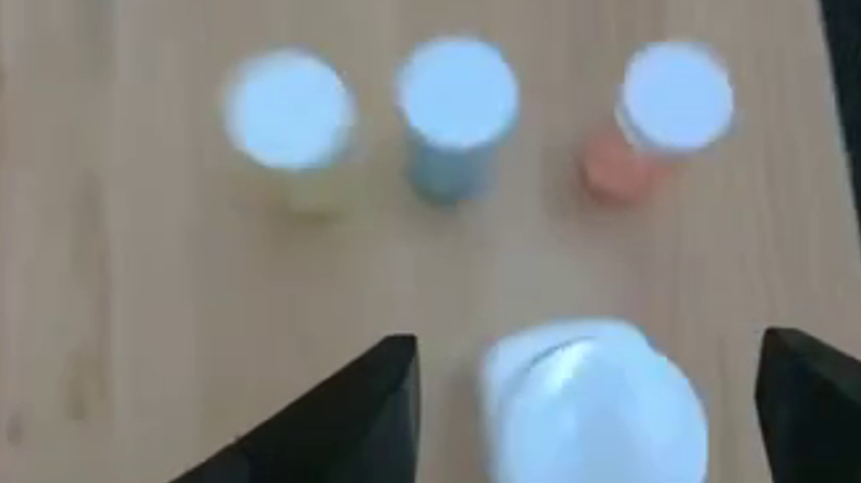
vertical distance from gripper axis to the larger white bottle seen at <576, 444> (gripper frame)?
Answer:
3.8 cm down
Tell me the distance from the viewpoint to the larger white bottle seen at <576, 444>.
Answer:
~15.9 cm
